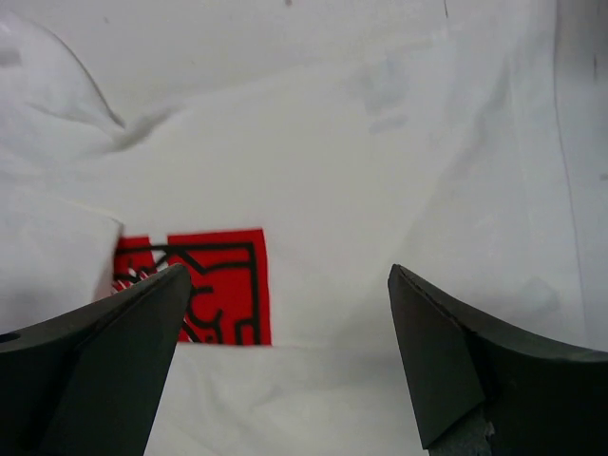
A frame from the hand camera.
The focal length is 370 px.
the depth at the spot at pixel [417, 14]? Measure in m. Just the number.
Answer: 0.264
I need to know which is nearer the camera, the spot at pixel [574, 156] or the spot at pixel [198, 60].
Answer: spot at pixel [574, 156]
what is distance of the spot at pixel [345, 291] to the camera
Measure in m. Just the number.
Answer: 0.282
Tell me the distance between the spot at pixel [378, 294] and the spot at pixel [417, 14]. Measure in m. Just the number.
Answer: 0.204
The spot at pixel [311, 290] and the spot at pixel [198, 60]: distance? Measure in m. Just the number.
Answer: 0.227
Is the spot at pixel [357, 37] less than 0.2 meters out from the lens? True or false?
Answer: false
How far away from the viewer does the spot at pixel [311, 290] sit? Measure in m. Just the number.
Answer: 0.292
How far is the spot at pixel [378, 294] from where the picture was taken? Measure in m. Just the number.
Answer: 0.273
